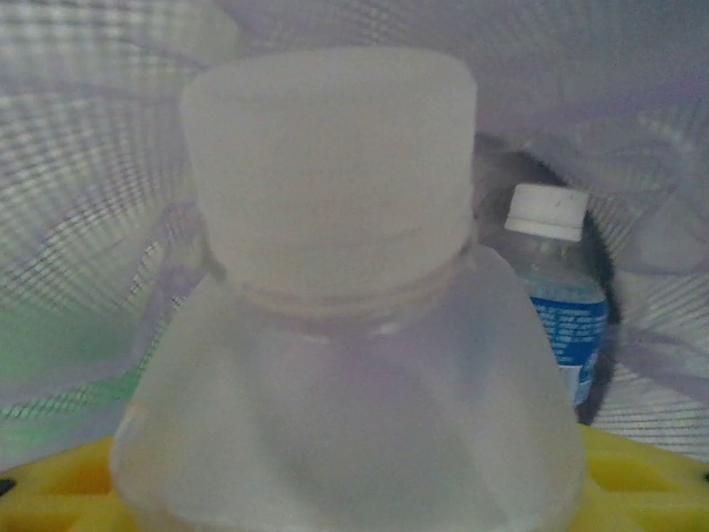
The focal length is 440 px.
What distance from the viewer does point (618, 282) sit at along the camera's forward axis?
19.6cm

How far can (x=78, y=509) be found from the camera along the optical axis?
0.190ft

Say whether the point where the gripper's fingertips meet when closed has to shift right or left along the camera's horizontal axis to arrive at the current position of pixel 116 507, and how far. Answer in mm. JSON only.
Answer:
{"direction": "left", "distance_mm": 32}

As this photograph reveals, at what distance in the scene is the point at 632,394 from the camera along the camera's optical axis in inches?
7.91

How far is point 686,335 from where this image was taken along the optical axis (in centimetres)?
16.7

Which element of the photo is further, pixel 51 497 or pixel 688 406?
pixel 688 406

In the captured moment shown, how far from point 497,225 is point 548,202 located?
0.029 meters

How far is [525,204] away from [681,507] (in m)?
0.150

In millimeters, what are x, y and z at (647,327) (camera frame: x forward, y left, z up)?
(187, -129, -26)

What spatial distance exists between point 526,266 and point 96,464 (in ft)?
0.569

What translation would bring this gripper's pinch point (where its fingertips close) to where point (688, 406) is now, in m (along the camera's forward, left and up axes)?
(0.075, -0.131, -0.019)

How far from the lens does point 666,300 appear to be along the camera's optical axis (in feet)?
0.574

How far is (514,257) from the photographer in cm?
19.7

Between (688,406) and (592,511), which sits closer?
(592,511)

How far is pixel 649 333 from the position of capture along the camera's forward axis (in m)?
0.186

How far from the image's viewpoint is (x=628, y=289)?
0.634 feet

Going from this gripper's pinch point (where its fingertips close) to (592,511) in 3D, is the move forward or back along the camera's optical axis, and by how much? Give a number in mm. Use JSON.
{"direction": "back", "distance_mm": 38}

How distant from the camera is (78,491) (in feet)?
0.218

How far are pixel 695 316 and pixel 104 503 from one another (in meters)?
0.194

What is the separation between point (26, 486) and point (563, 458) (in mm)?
81

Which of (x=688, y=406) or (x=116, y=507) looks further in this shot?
(x=688, y=406)

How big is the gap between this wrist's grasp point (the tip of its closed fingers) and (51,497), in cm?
5.4

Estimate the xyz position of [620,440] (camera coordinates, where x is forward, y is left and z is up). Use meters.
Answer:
(0.073, -0.046, -0.029)

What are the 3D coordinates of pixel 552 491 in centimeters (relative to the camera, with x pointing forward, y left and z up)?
(6.2, -2.9, -3.2)

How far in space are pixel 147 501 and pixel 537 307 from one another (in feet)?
0.527
